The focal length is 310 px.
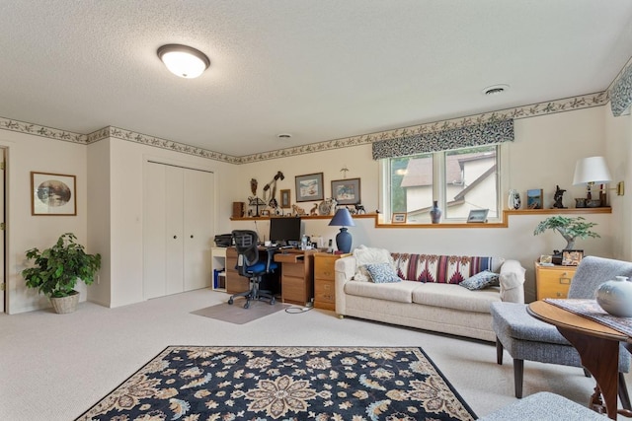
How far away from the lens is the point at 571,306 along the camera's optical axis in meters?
1.72

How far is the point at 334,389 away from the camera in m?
2.09

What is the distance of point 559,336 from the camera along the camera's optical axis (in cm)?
193

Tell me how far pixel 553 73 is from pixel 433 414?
293 centimetres

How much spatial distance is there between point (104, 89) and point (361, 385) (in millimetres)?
3457

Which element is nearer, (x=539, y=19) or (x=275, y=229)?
(x=539, y=19)

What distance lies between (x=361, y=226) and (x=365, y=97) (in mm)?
1908

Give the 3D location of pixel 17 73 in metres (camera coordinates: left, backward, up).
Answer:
(2.54, -2.62, 1.17)

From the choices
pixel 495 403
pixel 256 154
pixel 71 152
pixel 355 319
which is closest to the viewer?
pixel 495 403

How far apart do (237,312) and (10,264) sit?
2.93m

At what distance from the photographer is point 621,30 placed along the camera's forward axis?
209cm

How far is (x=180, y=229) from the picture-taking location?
504 centimetres

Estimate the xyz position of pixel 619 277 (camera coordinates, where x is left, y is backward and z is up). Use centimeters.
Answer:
(-153, -155, -34)

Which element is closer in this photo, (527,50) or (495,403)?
(495,403)

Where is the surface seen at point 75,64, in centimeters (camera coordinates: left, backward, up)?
(195, -250, 118)

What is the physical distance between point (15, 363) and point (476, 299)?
3.95m

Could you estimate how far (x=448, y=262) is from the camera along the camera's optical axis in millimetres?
3590

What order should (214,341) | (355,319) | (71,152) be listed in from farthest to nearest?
1. (71,152)
2. (355,319)
3. (214,341)

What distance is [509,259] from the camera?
11.3 feet

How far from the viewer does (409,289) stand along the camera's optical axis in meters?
3.22

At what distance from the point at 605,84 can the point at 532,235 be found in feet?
5.20

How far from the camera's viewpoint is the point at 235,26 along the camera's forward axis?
6.66 feet

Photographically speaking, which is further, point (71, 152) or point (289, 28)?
point (71, 152)
